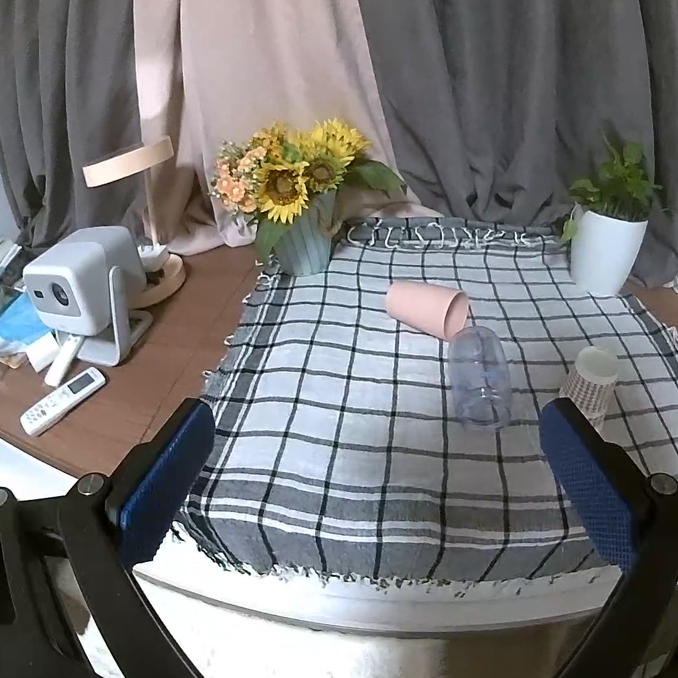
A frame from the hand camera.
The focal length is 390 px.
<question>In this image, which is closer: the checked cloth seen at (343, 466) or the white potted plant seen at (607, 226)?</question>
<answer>The checked cloth.</answer>
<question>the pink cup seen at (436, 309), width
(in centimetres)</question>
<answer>6.6 centimetres.</answer>
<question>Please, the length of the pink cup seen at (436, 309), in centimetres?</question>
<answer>12.3 centimetres.</answer>
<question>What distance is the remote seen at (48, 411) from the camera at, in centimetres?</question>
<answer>40.1 centimetres.</answer>
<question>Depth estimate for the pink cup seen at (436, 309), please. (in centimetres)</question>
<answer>52.7 centimetres.</answer>
